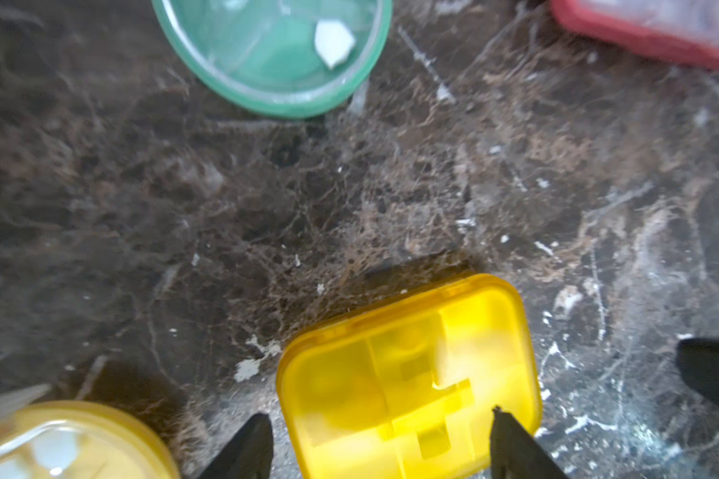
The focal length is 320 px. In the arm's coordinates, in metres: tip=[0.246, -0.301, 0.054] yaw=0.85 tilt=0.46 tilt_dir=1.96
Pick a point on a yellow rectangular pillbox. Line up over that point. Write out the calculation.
Yellow rectangular pillbox: at (408, 395)
Spot straight below the gripper: (365, 393)
Error right in the picture: about 0.016 m
Error up in the picture: about -0.002 m
Picture right, in the arm's axes = (cos(yaw), sin(yaw)) = (cos(0.85), sin(0.85)) = (0.660, 0.751)
Picture up, in the arm's axes = (-sin(yaw), cos(yaw)) = (-0.751, 0.660)
Move = error right * picture right + error up * picture up = 0.016 * (0.660, 0.751) + (-0.002) * (-0.751, 0.660) = (0.012, 0.011) m
New position = tip + move = (0.246, -0.301) + (0.012, 0.011) = (0.258, -0.290) m
Distance to move = sqrt(0.012^2 + 0.011^2) = 0.016 m
Lined up already (within 0.02 m)? 0.016 < 0.02, so yes
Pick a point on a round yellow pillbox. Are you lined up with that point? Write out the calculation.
Round yellow pillbox: at (48, 472)
Spot straight below the gripper: (365, 393)
Error right in the picture: about -0.108 m
Error up in the picture: about -0.021 m
Picture right, in the arm's axes = (cos(yaw), sin(yaw)) = (cos(0.85), sin(0.85)) = (0.660, 0.751)
Picture up, in the arm's axes = (-sin(yaw), cos(yaw)) = (-0.751, 0.660)
Move = error right * picture right + error up * picture up = -0.108 * (0.660, 0.751) + (-0.021) * (-0.751, 0.660) = (-0.056, -0.095) m
New position = tip + move = (0.246, -0.301) + (-0.056, -0.095) = (0.190, -0.396) m
Distance to move = sqrt((-0.056)^2 + (-0.095)^2) = 0.110 m
Lined up (within 0.02 m)? 0.110 >= 0.02, so no
